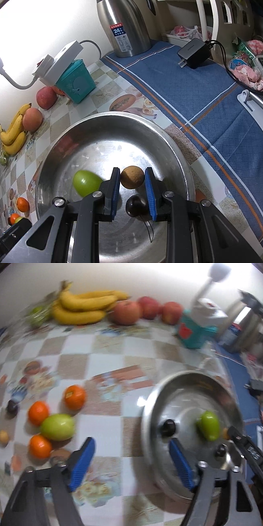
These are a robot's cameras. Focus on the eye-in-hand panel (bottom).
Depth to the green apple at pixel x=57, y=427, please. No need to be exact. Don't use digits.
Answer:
thirteen centimetres
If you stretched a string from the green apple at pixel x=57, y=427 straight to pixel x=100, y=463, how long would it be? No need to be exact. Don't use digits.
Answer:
eight centimetres
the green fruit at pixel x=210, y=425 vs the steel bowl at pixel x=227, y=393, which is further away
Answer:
the steel bowl
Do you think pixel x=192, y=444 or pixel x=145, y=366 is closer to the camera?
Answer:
pixel x=192, y=444
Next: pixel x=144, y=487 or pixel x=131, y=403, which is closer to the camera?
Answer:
pixel x=144, y=487
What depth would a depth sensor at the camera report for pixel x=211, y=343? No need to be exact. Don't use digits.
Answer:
thirty-four centimetres
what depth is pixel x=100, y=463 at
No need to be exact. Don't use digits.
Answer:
fifteen centimetres
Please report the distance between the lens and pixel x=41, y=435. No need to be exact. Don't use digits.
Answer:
thirteen centimetres
